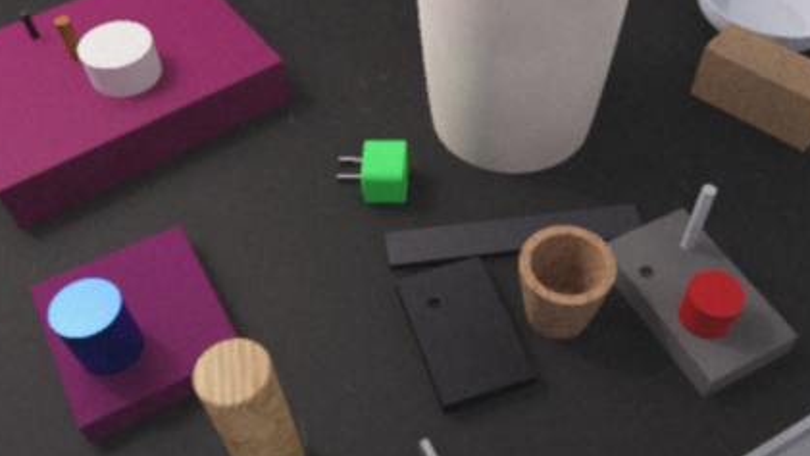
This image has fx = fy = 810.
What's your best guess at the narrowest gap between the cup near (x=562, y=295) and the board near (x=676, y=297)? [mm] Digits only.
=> 17
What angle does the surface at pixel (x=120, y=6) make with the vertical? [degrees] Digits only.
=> 90
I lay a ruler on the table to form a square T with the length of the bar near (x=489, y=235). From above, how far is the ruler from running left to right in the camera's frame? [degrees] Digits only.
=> 86
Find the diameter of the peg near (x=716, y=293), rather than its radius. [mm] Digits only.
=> 27
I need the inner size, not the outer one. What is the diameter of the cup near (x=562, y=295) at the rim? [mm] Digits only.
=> 37
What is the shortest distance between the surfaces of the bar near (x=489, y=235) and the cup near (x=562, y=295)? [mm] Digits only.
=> 21
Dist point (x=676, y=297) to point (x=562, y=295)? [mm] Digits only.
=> 69
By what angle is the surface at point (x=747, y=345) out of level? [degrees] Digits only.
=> 0
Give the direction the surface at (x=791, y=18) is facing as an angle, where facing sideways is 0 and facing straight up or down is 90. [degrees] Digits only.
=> 88
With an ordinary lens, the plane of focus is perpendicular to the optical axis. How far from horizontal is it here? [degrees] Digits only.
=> 38
